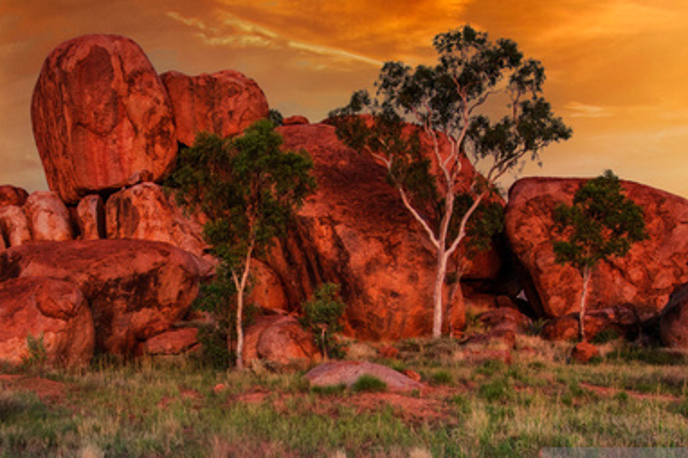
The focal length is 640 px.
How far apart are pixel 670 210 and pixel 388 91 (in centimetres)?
1772

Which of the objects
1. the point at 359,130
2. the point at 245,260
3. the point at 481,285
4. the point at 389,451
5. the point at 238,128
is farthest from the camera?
the point at 238,128

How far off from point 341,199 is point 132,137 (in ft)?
65.1

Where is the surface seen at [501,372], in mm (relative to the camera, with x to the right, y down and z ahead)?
(4536, 4215, 19704)

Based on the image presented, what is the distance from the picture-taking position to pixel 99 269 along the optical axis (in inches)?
967

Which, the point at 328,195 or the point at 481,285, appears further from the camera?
the point at 481,285

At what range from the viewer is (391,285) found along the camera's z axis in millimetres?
34370

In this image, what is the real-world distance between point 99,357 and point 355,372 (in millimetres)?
10605

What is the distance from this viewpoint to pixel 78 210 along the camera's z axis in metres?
47.8

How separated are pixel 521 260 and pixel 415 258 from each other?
6.82m

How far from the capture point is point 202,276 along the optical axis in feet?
105

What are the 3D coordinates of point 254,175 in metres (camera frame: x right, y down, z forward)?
(-3.26, -1.92, 23.01)

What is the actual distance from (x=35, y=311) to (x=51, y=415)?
30.9 feet

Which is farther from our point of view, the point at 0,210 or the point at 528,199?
the point at 0,210

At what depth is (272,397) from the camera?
1476 cm

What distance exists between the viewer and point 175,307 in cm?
2642

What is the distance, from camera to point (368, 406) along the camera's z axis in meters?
13.6

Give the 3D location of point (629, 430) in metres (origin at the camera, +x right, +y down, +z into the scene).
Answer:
(4.51, 3.23, 11.03)

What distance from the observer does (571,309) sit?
120 feet

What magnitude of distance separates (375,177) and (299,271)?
716cm

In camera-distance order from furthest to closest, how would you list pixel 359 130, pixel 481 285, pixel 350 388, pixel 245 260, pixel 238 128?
pixel 238 128, pixel 481 285, pixel 359 130, pixel 245 260, pixel 350 388

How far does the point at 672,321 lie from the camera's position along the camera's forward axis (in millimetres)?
28835

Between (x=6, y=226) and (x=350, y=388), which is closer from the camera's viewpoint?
(x=350, y=388)
